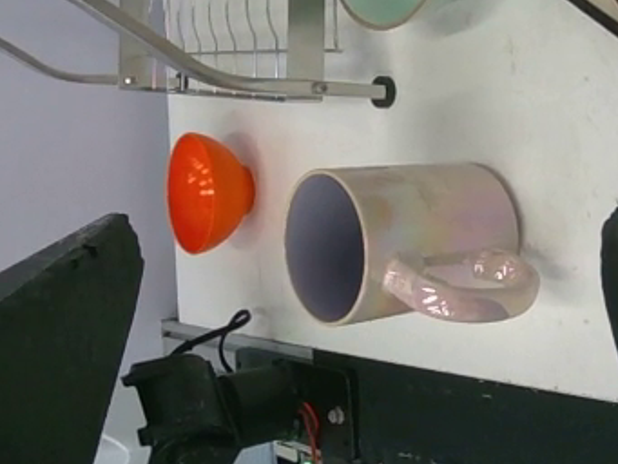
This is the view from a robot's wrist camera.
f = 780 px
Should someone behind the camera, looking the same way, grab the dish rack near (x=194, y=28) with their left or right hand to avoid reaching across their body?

Left

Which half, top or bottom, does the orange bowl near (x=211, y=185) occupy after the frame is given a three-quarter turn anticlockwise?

Top

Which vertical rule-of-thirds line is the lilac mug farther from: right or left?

Left

